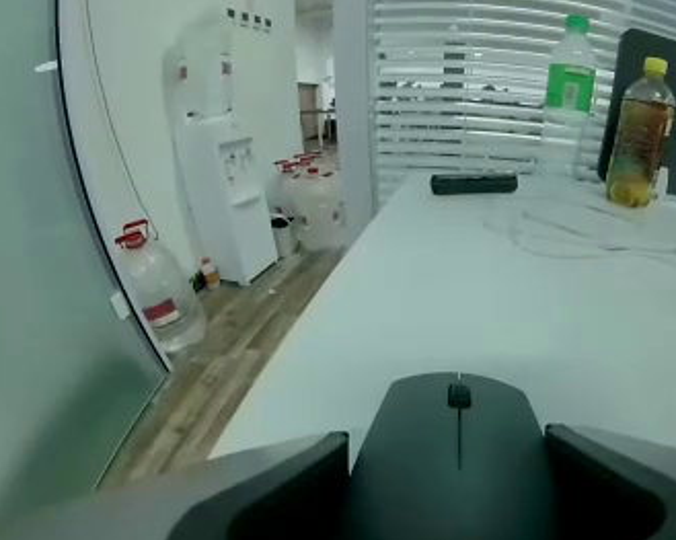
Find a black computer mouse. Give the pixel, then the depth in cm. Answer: (x=457, y=524), 6 cm
